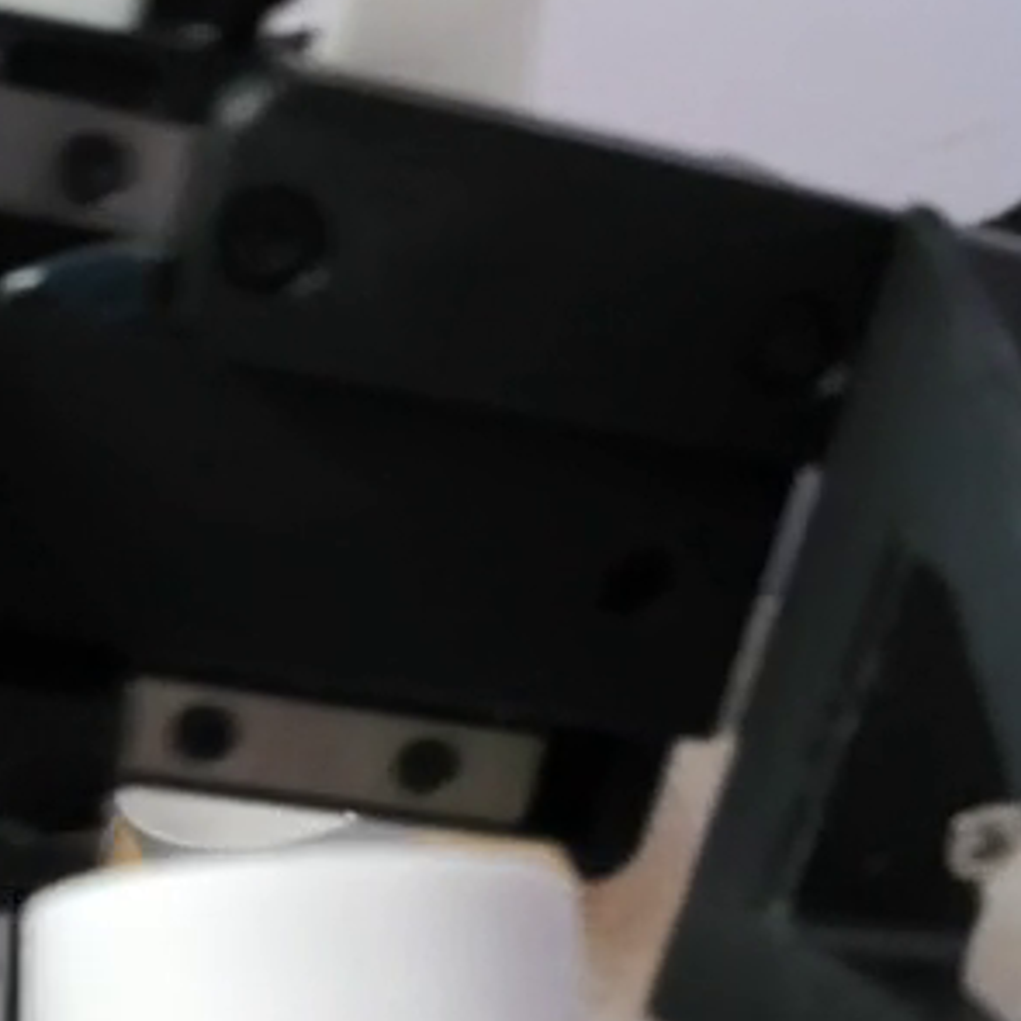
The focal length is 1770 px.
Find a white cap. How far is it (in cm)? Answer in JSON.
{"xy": [340, 995], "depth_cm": 7.6}
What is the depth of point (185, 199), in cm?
11.8
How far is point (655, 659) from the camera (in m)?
0.14
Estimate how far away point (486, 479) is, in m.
0.13
